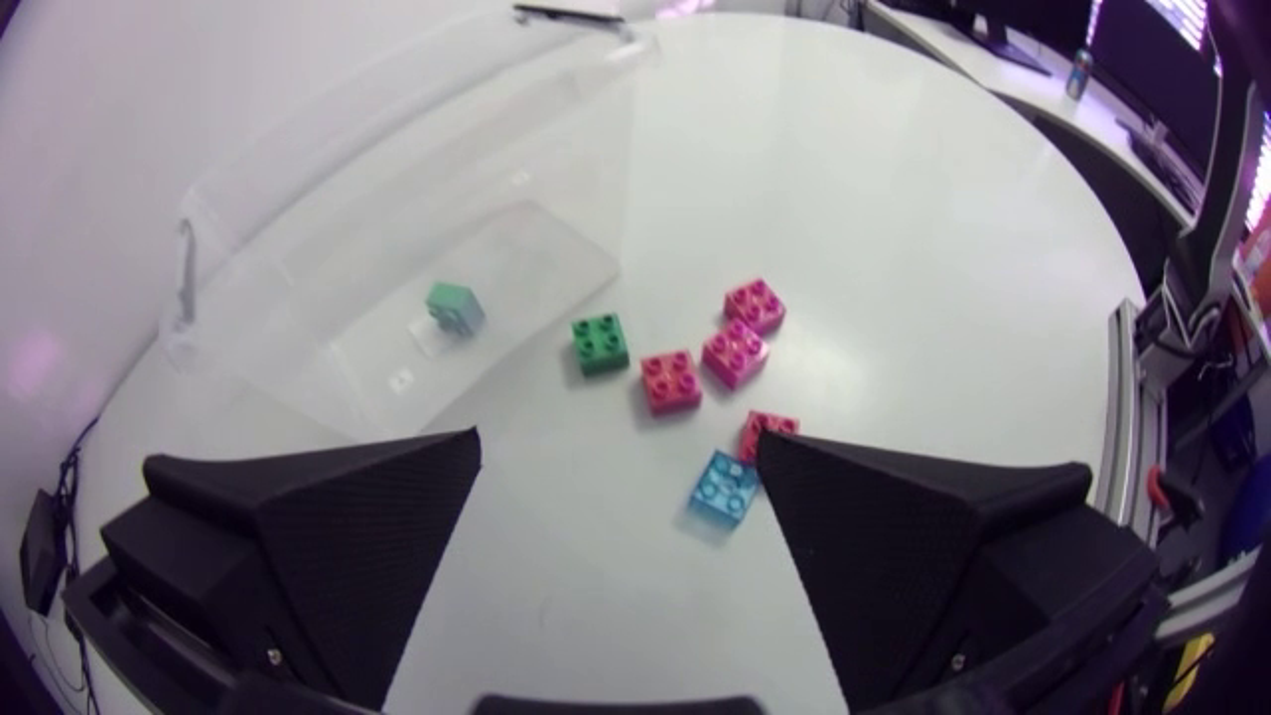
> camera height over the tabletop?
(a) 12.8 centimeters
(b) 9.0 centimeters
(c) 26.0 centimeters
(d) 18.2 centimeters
c
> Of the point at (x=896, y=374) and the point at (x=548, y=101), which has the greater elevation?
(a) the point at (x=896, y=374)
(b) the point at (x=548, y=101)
b
